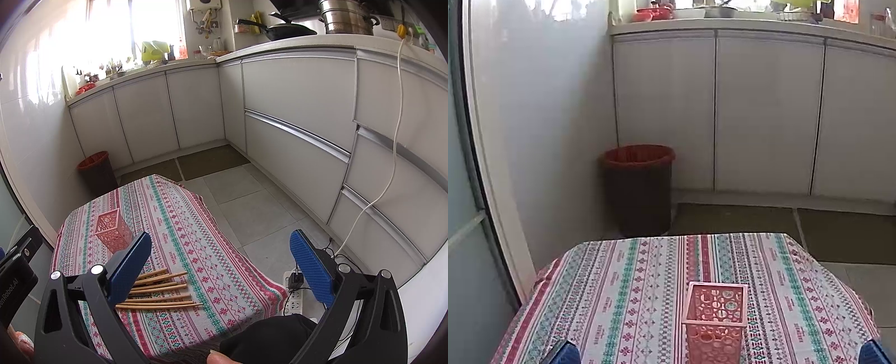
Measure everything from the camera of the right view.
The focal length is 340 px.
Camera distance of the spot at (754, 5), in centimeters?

Around 164.1 cm.

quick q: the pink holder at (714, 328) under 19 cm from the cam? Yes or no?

No.

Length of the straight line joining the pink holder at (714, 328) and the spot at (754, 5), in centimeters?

Just about 174.0 cm.

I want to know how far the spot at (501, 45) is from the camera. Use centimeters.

The depth is 63.2 cm.

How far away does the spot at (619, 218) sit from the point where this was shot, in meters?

Somewhere near 1.264 m.

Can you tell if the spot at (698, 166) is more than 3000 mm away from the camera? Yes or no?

No.

